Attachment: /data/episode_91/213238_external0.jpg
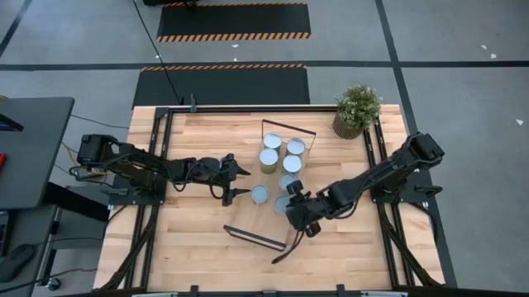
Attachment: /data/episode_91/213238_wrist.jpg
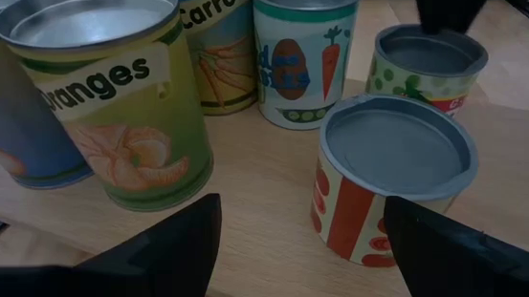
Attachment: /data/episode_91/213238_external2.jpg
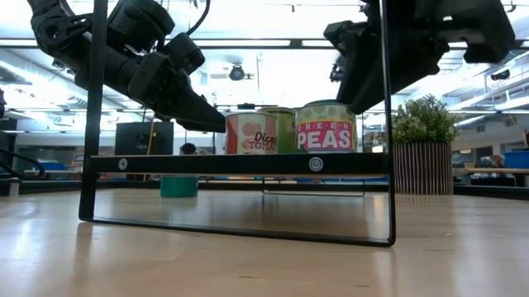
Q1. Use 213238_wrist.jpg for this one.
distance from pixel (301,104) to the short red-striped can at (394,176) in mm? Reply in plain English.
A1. It comes to 102 millimetres.

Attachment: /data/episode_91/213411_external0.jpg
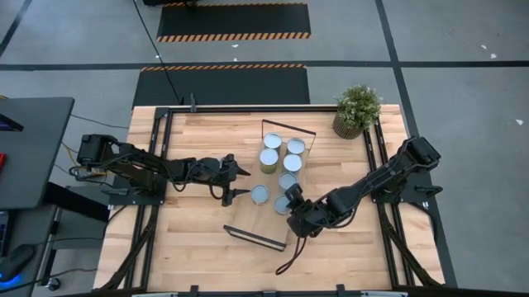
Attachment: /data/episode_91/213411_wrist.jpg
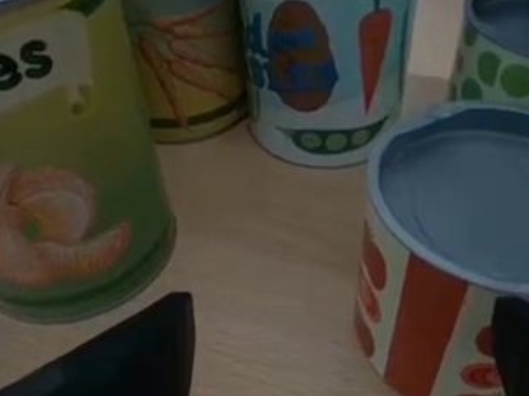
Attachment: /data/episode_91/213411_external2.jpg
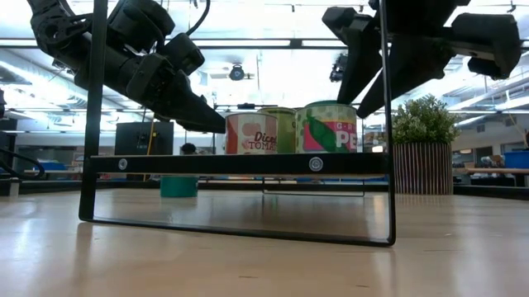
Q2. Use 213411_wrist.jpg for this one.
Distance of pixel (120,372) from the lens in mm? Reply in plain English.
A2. It's roughly 72 millimetres from the lens.

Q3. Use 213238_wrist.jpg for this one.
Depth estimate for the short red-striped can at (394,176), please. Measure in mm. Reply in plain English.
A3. 121 millimetres from the camera.

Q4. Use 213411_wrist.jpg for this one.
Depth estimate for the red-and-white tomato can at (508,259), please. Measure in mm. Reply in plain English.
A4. 119 millimetres.

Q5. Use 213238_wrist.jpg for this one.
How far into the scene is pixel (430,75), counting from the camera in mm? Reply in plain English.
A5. It's about 160 millimetres away.

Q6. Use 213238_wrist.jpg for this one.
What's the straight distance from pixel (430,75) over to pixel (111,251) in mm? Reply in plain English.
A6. 165 millimetres

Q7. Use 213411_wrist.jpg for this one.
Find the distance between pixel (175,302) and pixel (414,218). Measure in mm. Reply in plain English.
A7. About 60 millimetres.

